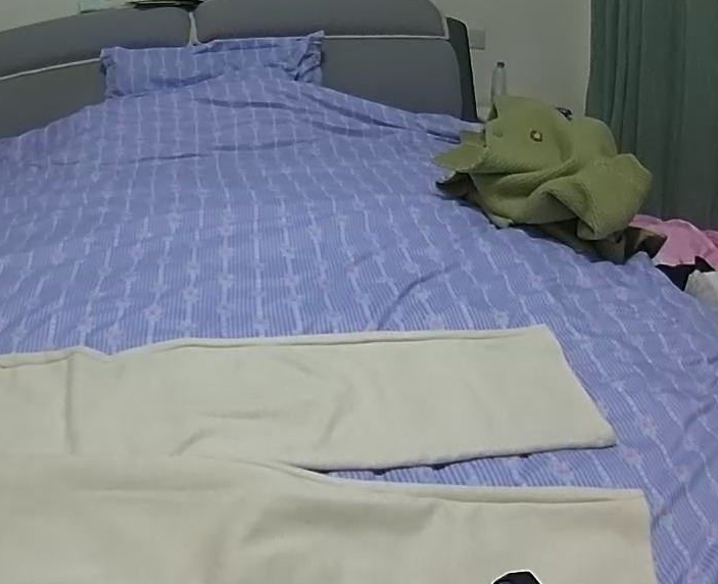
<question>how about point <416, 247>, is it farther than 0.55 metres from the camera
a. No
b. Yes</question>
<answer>b</answer>
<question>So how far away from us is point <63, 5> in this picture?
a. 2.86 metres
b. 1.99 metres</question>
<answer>b</answer>
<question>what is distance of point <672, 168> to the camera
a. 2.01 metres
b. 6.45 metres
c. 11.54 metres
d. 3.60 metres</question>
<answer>a</answer>
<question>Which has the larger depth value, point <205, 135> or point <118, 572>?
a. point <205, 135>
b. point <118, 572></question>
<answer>a</answer>
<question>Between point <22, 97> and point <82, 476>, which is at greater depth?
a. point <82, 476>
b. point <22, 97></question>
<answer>b</answer>
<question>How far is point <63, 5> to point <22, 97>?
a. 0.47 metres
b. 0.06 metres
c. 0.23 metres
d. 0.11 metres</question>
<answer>a</answer>
